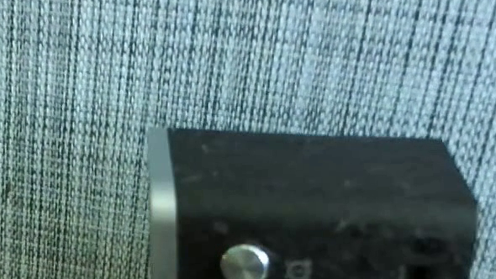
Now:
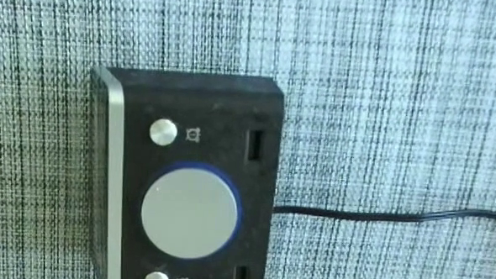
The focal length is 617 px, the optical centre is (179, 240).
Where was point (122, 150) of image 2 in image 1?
moved
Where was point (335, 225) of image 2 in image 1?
out of view
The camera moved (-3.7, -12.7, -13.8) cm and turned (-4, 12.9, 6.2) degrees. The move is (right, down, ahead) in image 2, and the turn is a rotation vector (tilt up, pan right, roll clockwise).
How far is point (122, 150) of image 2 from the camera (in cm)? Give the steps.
In image 1: it moved, so can't triangulate
Depth ≈ 24.9 cm
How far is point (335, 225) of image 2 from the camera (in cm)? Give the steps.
In image 1: out of view, so can't triangulate
Depth ≈ 33.0 cm
